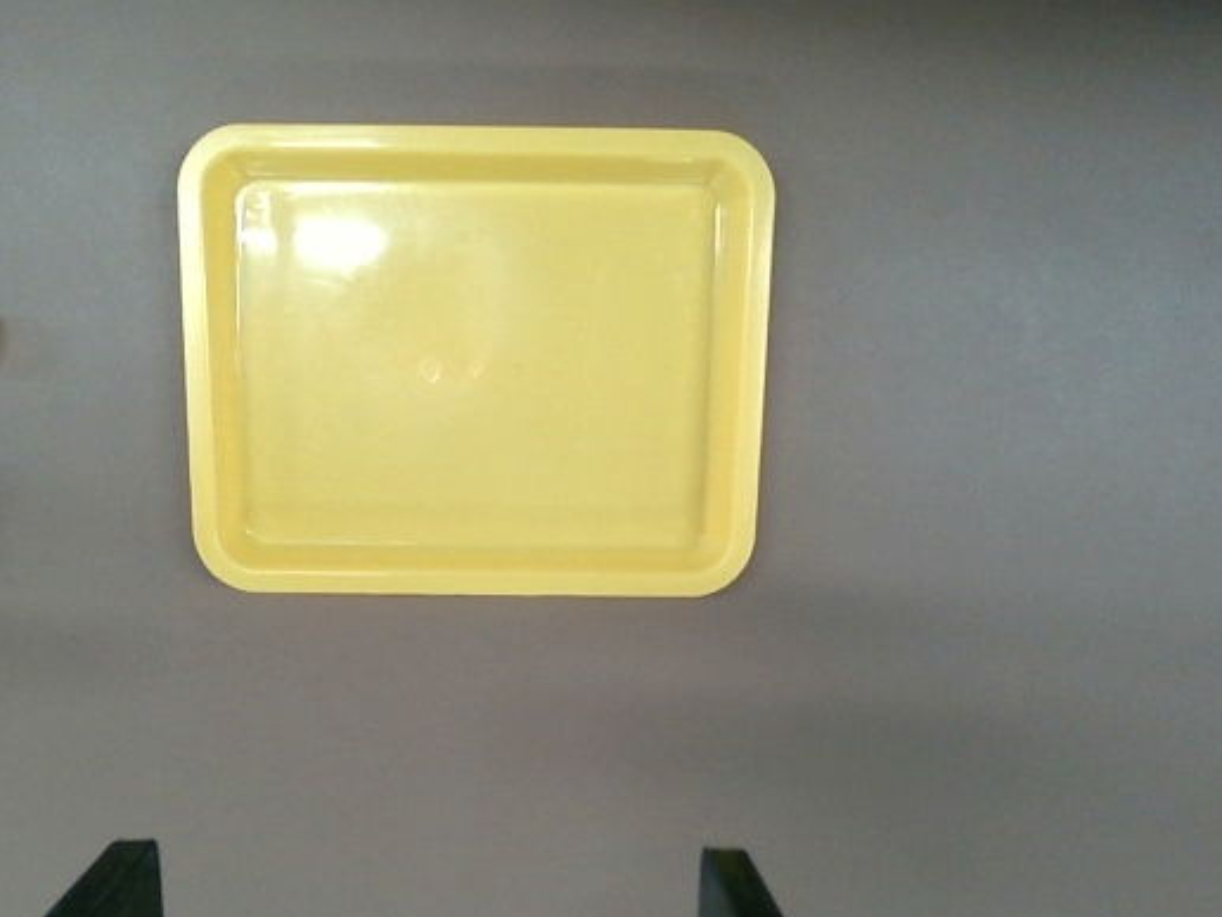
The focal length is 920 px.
### Check whether the width of the yellow tray is under 200 mm. Write 1 for yes and 0 for no.
0

